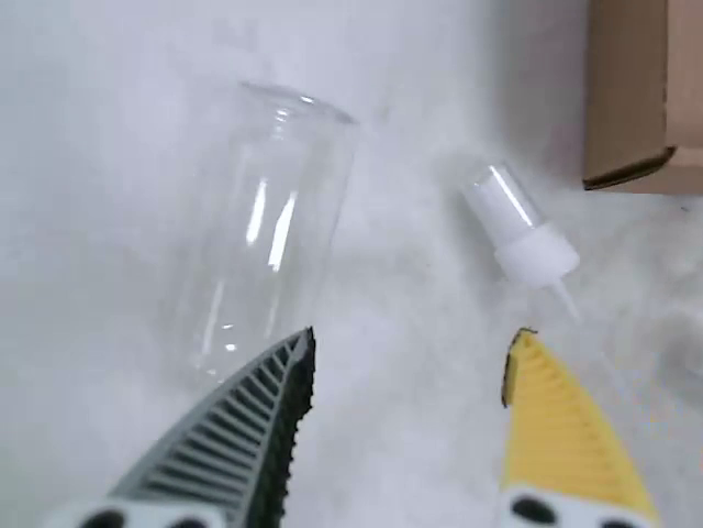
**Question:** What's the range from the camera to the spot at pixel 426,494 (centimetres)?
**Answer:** 18.2 centimetres

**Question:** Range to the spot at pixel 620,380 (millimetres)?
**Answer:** 176 millimetres

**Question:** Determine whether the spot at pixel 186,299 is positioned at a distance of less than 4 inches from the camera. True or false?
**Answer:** false

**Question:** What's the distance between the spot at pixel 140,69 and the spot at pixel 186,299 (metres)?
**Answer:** 0.087 metres

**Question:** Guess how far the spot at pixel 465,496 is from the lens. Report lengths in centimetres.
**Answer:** 18.1 centimetres

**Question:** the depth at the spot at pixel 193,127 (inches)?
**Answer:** 7.3 inches

